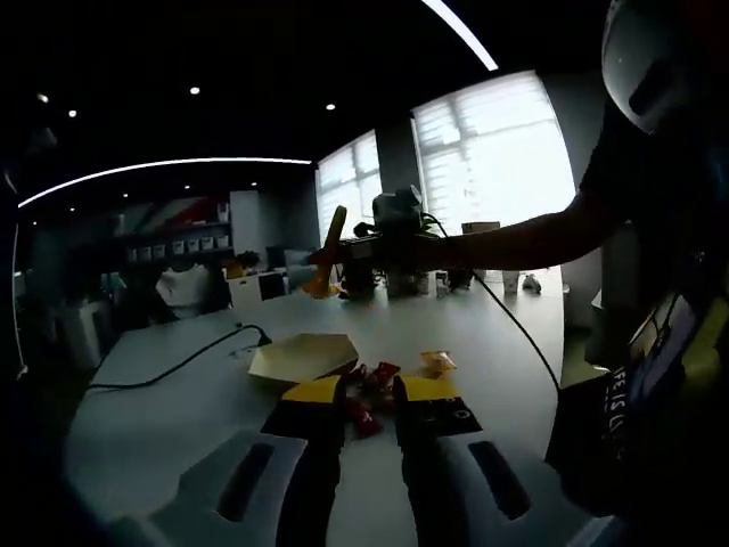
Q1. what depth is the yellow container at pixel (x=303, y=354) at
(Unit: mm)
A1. 468 mm.

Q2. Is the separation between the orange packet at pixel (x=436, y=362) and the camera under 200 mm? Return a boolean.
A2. False

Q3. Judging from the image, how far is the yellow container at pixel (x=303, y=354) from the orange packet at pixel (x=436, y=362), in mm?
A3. 273 mm.

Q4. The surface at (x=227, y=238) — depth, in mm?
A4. 4268 mm.

